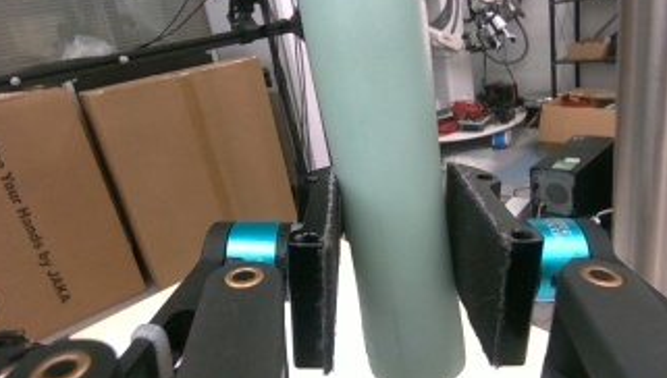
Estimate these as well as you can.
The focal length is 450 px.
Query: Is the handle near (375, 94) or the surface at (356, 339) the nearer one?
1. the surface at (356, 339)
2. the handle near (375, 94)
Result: 2. the handle near (375, 94)
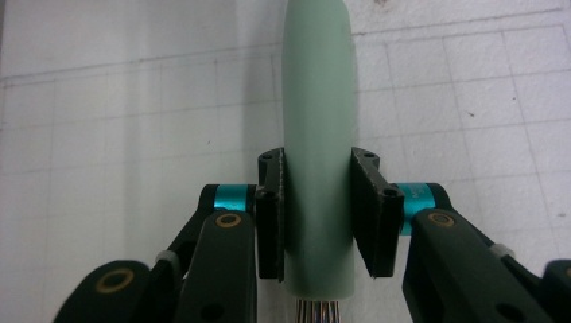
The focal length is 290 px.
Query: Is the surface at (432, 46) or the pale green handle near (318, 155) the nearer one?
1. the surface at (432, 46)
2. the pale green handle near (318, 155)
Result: 2. the pale green handle near (318, 155)
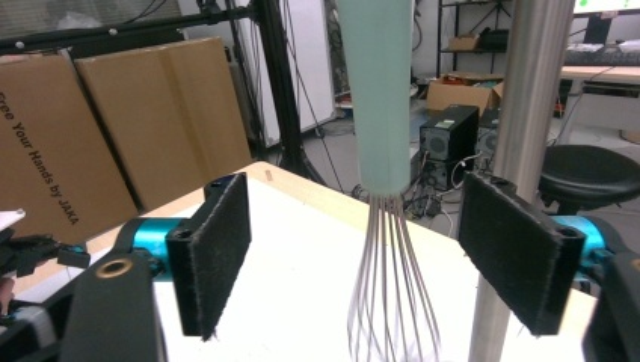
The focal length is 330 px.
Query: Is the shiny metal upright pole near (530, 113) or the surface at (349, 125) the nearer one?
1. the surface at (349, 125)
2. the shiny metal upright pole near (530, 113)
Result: 2. the shiny metal upright pole near (530, 113)
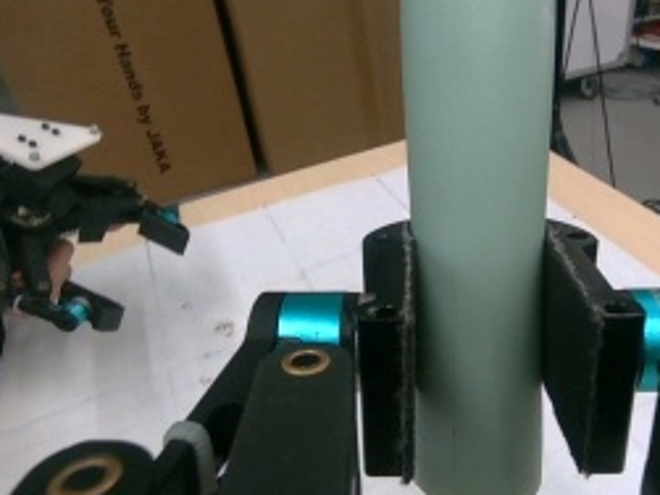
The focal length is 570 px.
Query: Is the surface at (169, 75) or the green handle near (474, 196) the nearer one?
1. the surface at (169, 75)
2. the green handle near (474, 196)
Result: 2. the green handle near (474, 196)
